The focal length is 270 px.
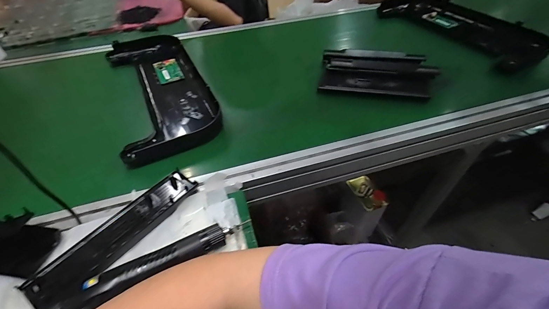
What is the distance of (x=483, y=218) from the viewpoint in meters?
1.213

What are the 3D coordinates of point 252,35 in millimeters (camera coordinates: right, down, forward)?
(-74, -411, 917)

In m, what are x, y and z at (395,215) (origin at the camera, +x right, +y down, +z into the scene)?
(0.655, 0.326, 1.432)

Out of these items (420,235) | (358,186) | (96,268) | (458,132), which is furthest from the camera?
(420,235)

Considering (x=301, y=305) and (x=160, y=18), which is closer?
(x=301, y=305)

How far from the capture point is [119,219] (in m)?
0.420

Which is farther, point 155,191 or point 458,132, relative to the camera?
point 458,132

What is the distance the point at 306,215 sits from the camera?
1068 millimetres

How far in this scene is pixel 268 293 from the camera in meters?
0.232

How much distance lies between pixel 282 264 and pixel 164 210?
0.261m

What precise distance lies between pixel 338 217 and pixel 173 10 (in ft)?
3.480

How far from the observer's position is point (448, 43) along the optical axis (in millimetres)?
840

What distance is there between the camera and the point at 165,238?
0.391m

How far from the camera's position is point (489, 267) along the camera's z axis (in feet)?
0.532

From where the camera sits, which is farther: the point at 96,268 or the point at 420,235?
the point at 420,235

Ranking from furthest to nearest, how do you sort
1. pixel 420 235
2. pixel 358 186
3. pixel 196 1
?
pixel 420 235, pixel 358 186, pixel 196 1

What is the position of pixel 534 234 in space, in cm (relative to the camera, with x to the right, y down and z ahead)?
(111.6, 34.0, 113.7)

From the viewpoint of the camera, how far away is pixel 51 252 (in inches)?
14.75

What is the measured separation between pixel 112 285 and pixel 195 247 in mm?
101

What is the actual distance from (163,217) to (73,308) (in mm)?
149

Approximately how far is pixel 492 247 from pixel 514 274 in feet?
4.764

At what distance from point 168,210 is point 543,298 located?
42.2cm

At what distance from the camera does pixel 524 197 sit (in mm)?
1072
